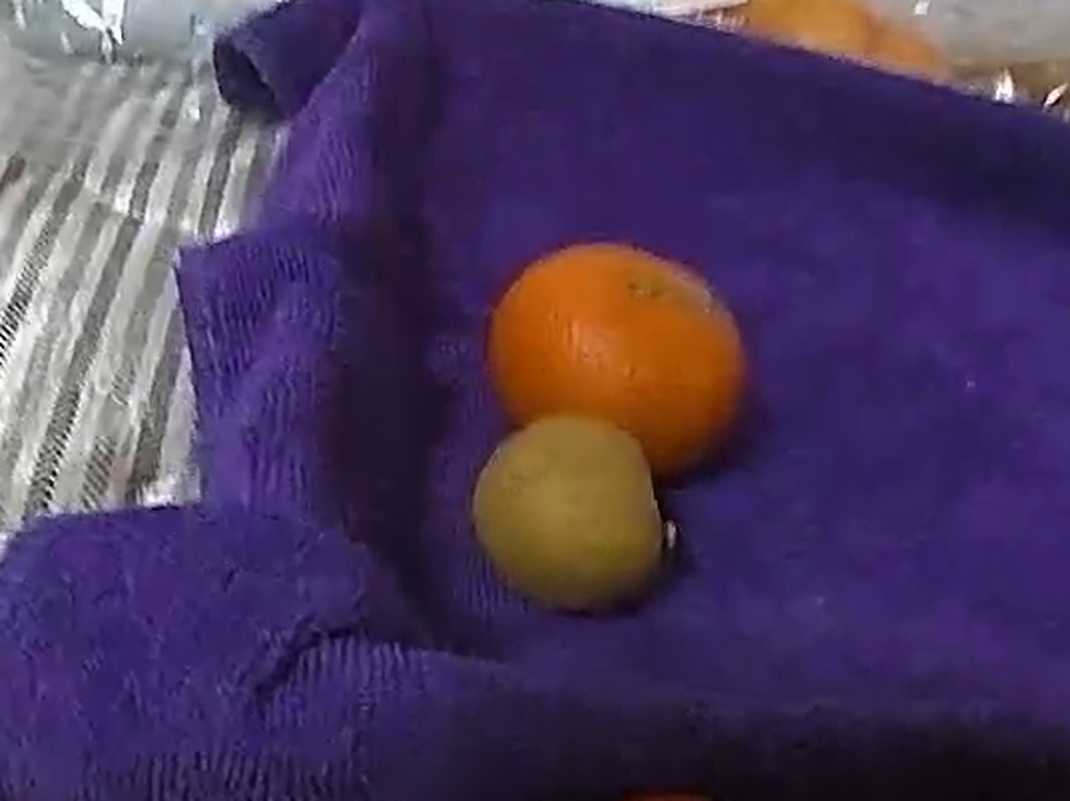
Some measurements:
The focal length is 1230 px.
Input: In the camera image, is the orange @ <612, 335> up or down from the purple towel @ <1023, 568>?
Output: up
Input: Check this for me: is the yellow-green fruit @ <568, 523> wider than 6.1 cm?
Output: No
Input: Which vertical direction in the frame gets the yellow-green fruit @ <568, 523> over to the orange @ <612, 335>?
Output: up
Input: To bring the purple towel @ <1023, 568> to the orange @ <612, 335>, is the motion to the right or to the left in the image?
Output: left
Input: Judging by the photo, is the yellow-green fruit @ <568, 523> more to the left or more to the right than the purple towel @ <1023, 568>?
Output: left
